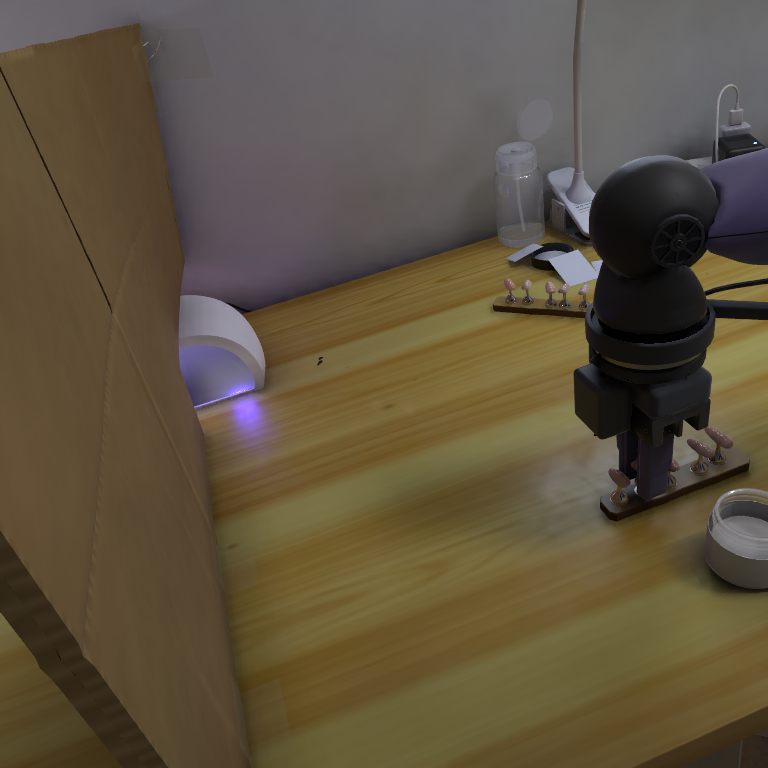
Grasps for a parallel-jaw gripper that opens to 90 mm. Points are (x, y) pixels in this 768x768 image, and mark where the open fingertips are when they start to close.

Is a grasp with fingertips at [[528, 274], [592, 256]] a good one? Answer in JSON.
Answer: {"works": true}

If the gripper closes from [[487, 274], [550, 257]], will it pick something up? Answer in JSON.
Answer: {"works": false, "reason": "blocked"}

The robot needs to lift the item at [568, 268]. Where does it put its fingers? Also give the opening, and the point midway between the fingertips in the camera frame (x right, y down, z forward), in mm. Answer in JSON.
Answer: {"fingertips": [[539, 274], [589, 258]], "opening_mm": 63, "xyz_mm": [202, -131, 772]}

